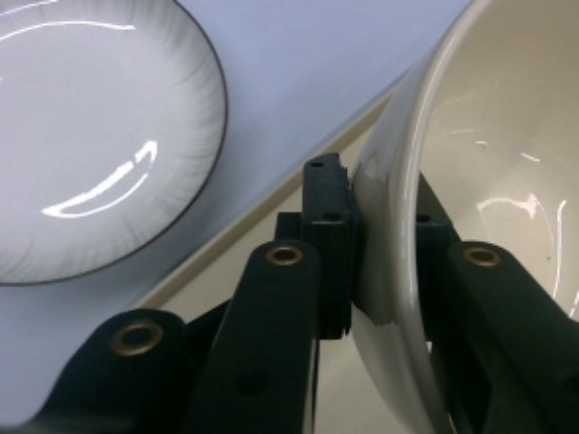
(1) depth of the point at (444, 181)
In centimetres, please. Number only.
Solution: 16.1
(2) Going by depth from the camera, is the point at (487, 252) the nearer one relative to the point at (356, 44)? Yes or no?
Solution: yes
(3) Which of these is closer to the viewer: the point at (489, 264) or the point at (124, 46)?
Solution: point at (489, 264)
